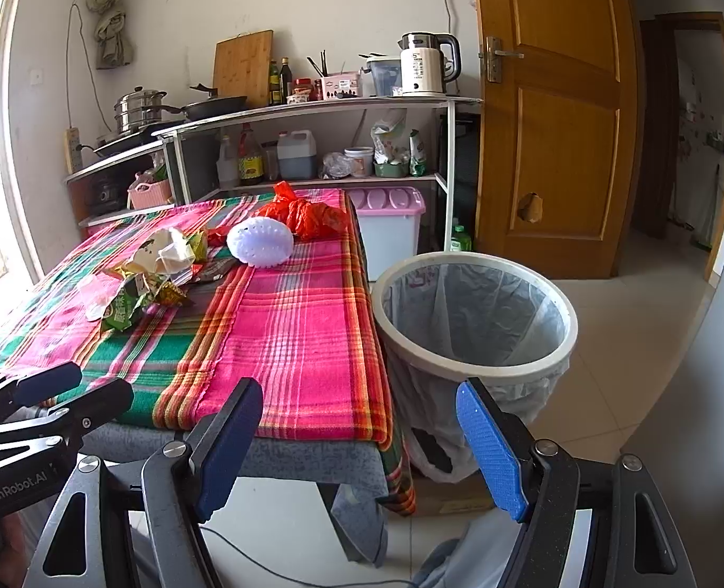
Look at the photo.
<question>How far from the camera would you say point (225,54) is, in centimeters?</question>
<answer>112.5 cm from the camera.</answer>
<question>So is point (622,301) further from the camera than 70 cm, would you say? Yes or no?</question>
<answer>yes</answer>
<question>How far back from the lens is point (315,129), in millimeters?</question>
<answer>Around 1338 mm.</answer>
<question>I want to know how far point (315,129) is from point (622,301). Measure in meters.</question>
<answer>About 1.614 m.</answer>
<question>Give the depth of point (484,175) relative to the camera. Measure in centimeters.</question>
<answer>107.5 cm, roughly.</answer>
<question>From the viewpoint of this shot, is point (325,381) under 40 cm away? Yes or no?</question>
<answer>yes</answer>
